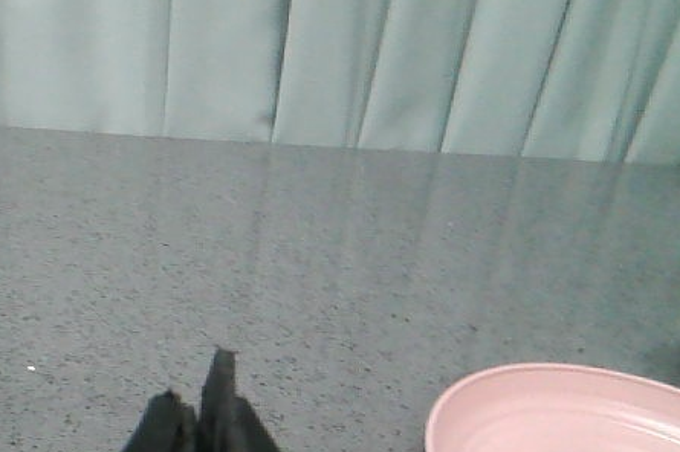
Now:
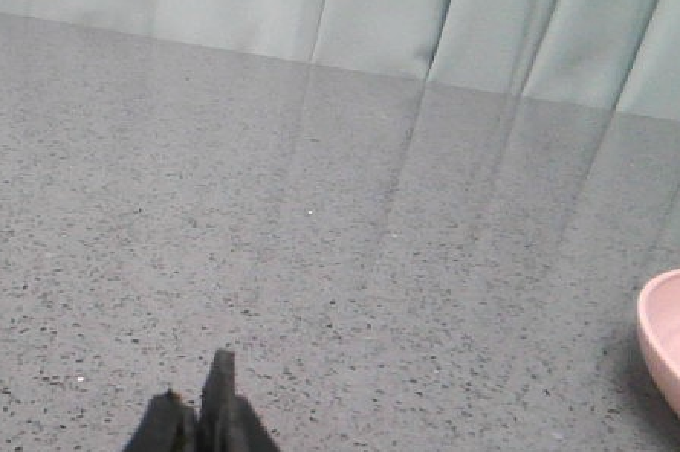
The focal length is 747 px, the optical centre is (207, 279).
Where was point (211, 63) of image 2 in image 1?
[65, 152]
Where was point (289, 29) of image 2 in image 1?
[137, 107]
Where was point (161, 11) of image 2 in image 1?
[10, 100]
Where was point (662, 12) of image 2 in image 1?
[469, 61]
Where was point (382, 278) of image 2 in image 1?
hidden
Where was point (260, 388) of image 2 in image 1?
out of view
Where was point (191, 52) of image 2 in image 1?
[45, 141]
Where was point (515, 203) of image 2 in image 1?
[344, 290]
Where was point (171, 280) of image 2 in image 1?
out of view
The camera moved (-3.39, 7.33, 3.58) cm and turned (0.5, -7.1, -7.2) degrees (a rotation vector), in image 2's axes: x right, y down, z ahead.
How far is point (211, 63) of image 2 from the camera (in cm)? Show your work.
In image 1: (65, 152)
Lens distortion: small
Without the rotation = (65, 152) rotated by (-0.5, 7.1, 7.2) degrees = (175, 150)
Parallax in y = 150 - 63 = 87 px
Pixels from centre = 150 - 279 = -129 px
Depth = (focal length * move down - pixels from centre * move ahead) / parallax = (747 * 7.33 - (-129) * 3.58) / 87 = (5475.51 - (-461.82)) / 87 = 5937.33 / 87 = 68.2 cm
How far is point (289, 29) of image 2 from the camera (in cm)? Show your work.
In image 1: (137, 107)
Lens distortion: small
Without the rotation = (137, 107) rotated by (-0.5, 7.1, 7.2) degrees = (251, 113)
Parallax in y = 113 - 29 = 84 px
Pixels from centre = 113 - 279 = -166 px
Depth = (focal length * move down - pixels from centre * move ahead) / parallax = (747 * 7.33 - (-166) * 3.58) / 84 = (5475.51 - (-594.28)) / 84 = 6069.79 / 84 = 72.3 cm
